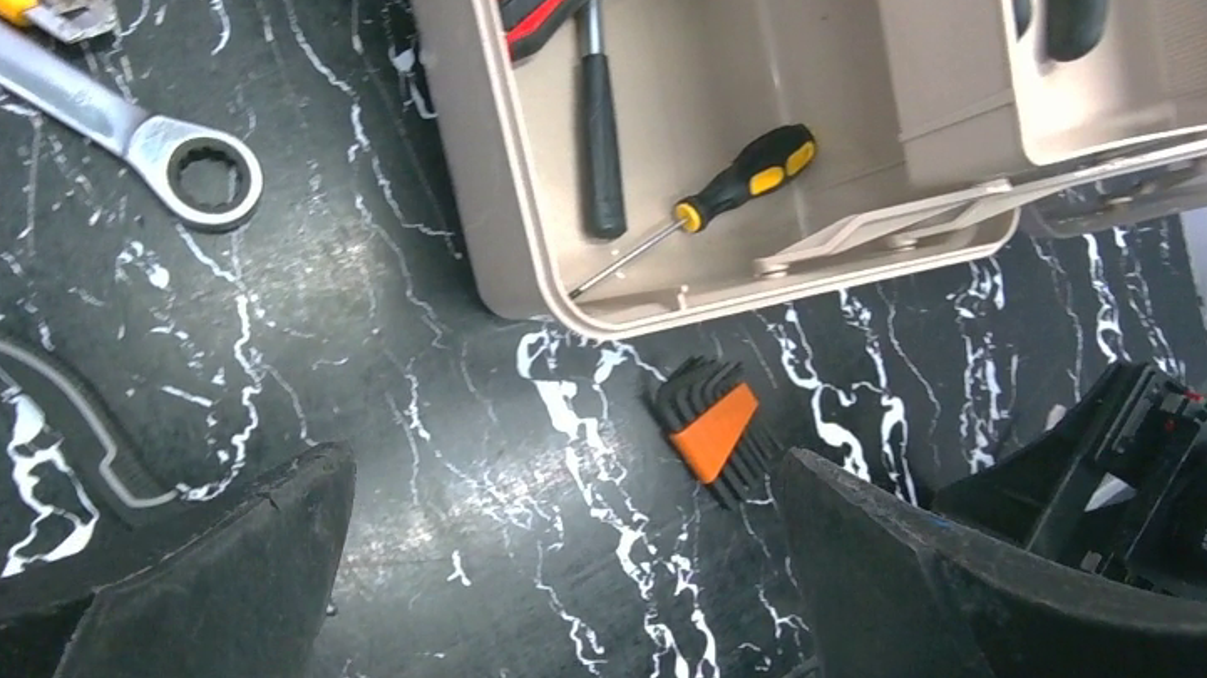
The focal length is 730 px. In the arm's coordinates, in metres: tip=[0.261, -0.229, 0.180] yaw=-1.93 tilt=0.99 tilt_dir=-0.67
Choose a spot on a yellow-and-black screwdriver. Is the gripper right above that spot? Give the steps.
Yellow-and-black screwdriver: at (777, 156)
Going straight down, the gripper lands at: (399, 435)
Error right in the image ≈ 0.172 m
Error up in the image ≈ 0.132 m
Image right, in the arm's axes = (cos(yaw), sin(yaw)) = (cos(-1.93), sin(-1.93)) = (-0.352, -0.936)
Image up, in the arm's axes = (-sin(yaw), cos(yaw)) = (0.936, -0.352)
Move = error right × image right + error up × image up = 0.172 × (-0.352, -0.936) + 0.132 × (0.936, -0.352) = (0.063, -0.207) m
Goal = tip + move = (0.261, -0.229) + (0.063, -0.207) = (0.324, -0.436) m
Length of the move = √(0.063² + (-0.207)²) = 0.216 m
Lined up (within 0.02 m)? 0.216 ≥ 0.02, so no
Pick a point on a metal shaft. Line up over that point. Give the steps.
Metal shaft: at (653, 240)
Going straight down, the gripper lands at: (399, 435)
Error right in the image ≈ 0.116 m
Error up in the image ≈ 0.090 m
Image right, in the arm's axes = (cos(yaw), sin(yaw)) = (cos(-1.93), sin(-1.93)) = (-0.352, -0.936)
Image up, in the arm's axes = (-sin(yaw), cos(yaw)) = (0.936, -0.352)
Move = error right × image right + error up × image up = 0.116 × (-0.352, -0.936) + 0.090 × (0.936, -0.352) = (0.043, -0.140) m
Goal = tip + move = (0.261, -0.229) + (0.043, -0.140) = (0.304, -0.369) m
Length of the move = √(0.043² + (-0.140)²) = 0.146 m
Lined up before moving (within 0.02 m)? 0.146 ≥ 0.02, so no
